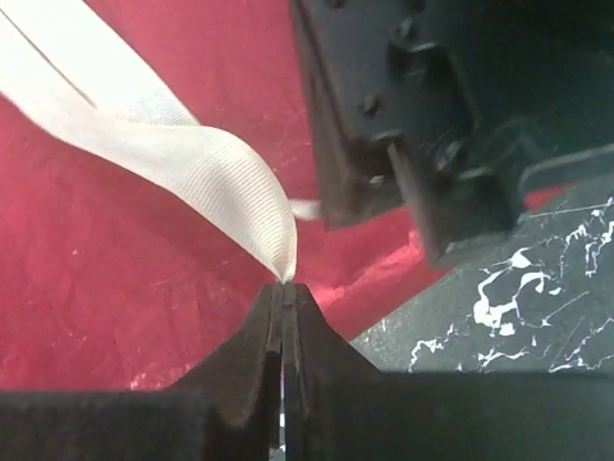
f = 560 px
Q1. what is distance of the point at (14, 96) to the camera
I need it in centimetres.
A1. 20.9 centimetres.

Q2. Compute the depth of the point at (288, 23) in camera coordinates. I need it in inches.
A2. 8.3 inches.

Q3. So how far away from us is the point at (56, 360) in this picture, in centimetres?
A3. 22.9 centimetres.

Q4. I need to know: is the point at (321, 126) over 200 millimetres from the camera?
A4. No.

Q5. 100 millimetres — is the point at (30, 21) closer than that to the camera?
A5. No.

